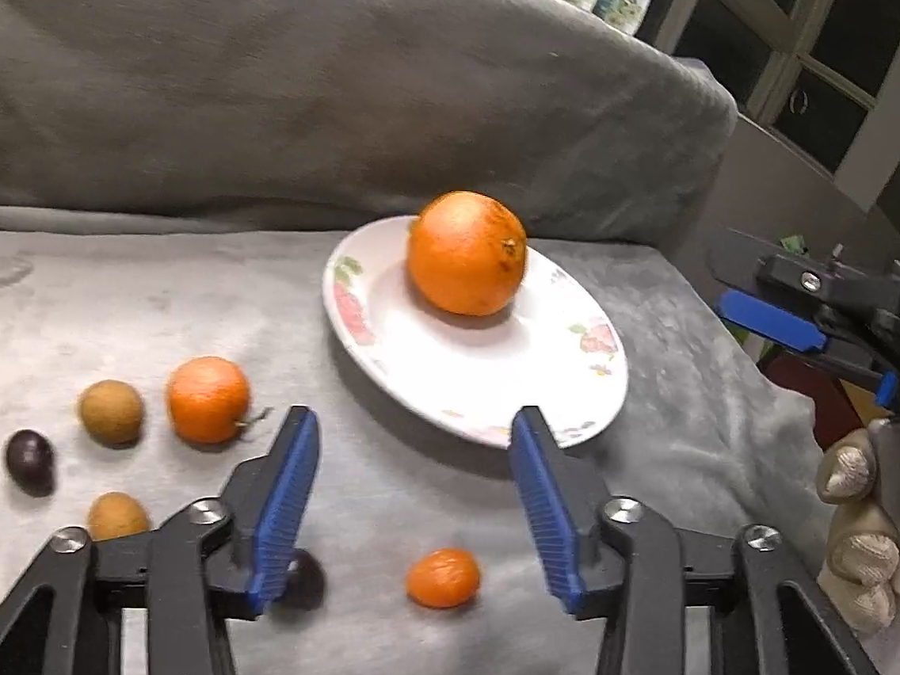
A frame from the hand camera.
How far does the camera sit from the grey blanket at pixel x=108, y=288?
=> 0.227 m
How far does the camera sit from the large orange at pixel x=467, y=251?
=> 0.262 m
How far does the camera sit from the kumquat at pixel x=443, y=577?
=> 0.160 m
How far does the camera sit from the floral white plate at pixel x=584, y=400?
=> 0.253 m
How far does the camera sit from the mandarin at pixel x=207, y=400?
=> 0.174 m
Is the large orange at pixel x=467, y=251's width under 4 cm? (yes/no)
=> no
